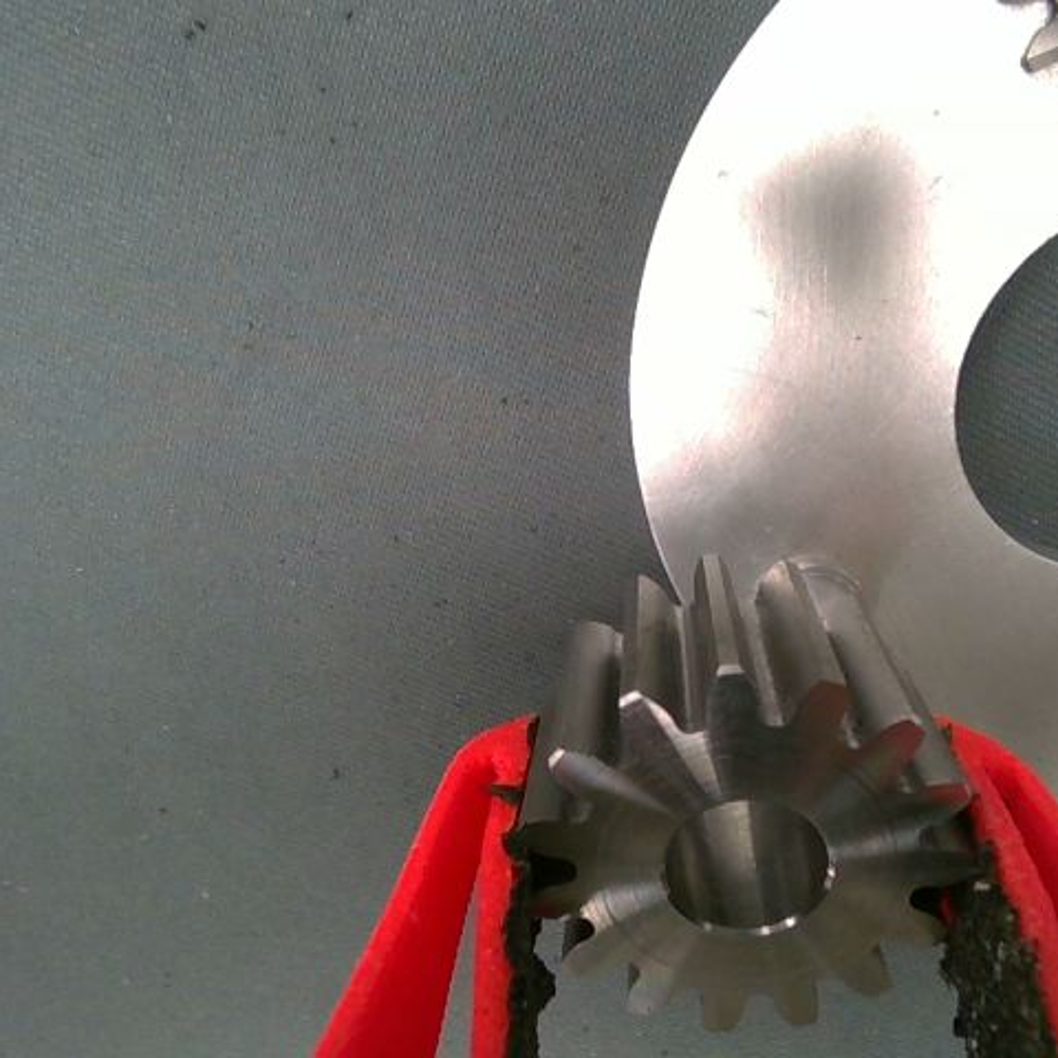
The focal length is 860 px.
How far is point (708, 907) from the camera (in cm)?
8.0
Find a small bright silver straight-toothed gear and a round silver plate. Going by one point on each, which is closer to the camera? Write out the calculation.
Small bright silver straight-toothed gear: at (748, 792), depth ~ 7.4 cm
Round silver plate: at (876, 170), depth ~ 10.5 cm
Comparison: 7.4 < 10.5
Closer to the camera: small bright silver straight-toothed gear
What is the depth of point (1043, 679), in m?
0.13
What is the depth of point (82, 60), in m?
0.11
